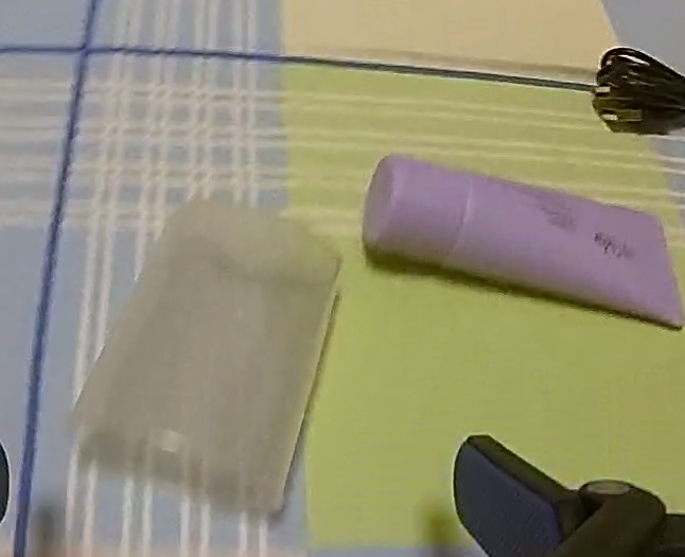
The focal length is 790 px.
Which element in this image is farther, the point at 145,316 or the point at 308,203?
the point at 308,203

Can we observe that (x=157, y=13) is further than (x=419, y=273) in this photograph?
Yes

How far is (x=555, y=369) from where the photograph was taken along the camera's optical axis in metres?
0.231

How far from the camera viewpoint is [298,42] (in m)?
0.282

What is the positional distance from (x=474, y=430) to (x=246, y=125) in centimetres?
12.3

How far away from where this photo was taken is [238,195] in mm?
243

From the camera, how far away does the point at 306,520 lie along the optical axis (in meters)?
0.196

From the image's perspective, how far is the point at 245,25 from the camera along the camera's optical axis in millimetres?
282

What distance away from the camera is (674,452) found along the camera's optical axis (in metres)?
0.223

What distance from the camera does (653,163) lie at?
0.284 meters

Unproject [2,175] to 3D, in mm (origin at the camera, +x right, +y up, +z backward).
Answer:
(-107, 33, -232)

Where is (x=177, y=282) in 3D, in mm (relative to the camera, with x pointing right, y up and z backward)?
(-47, -1, -223)

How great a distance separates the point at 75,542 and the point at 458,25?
9.22 inches

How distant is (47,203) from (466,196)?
12.6cm

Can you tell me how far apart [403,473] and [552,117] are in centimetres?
15.1

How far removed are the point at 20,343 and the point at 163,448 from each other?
0.051 m

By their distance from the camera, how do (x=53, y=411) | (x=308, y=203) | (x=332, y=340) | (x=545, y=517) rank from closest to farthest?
1. (x=545, y=517)
2. (x=53, y=411)
3. (x=332, y=340)
4. (x=308, y=203)

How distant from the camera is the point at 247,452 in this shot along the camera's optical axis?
20.2 cm

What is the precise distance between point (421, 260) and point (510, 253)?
0.028 metres

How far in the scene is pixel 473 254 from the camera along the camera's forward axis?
229mm

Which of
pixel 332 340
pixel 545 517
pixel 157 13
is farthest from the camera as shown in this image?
pixel 157 13

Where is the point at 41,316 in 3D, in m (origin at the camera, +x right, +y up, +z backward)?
(-0.084, -0.011, -0.211)
